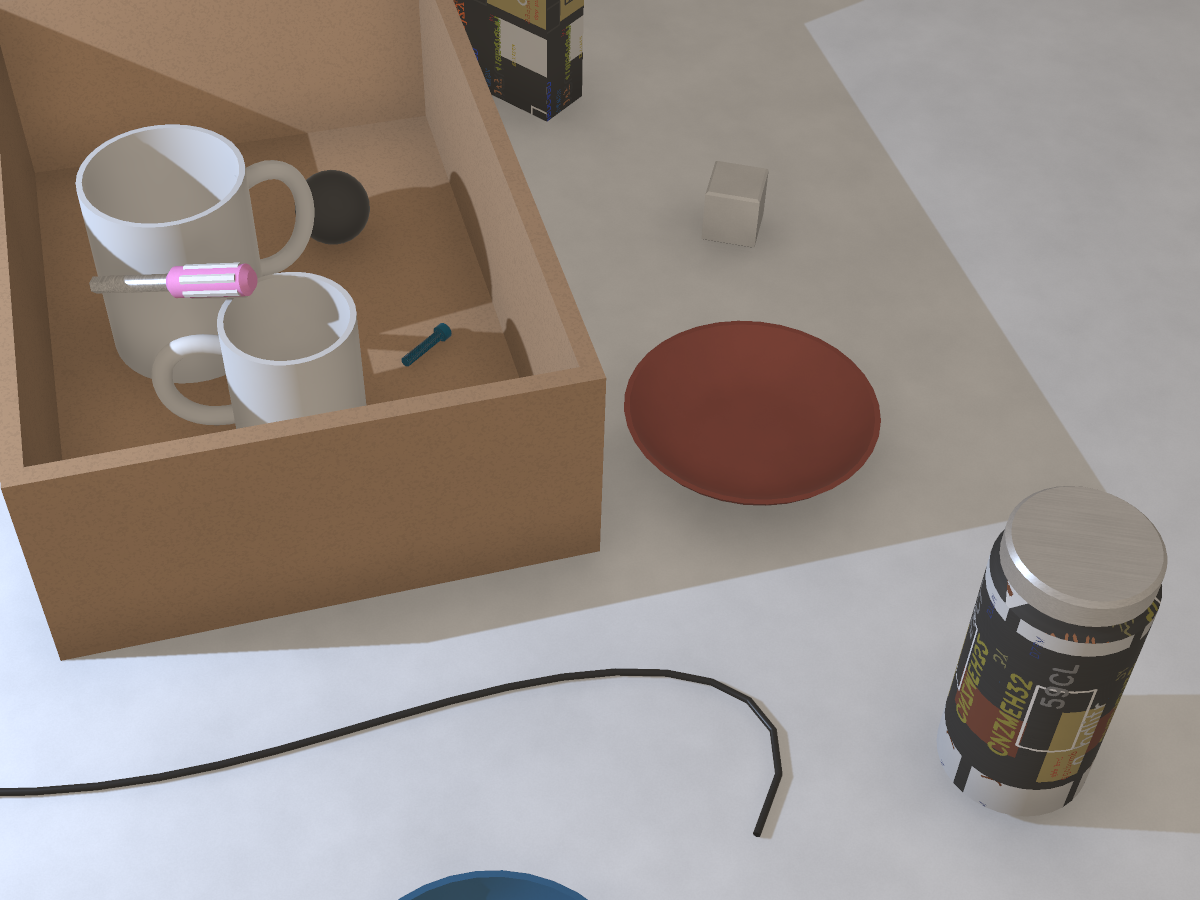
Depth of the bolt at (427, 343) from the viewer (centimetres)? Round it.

93 centimeters

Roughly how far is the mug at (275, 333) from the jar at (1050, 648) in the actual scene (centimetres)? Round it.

42 centimeters

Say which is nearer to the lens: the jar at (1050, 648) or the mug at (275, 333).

the jar

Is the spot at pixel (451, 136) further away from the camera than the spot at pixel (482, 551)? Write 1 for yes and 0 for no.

1

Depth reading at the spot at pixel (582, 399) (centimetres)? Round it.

76 centimeters

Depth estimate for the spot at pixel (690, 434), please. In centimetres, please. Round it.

90 centimeters

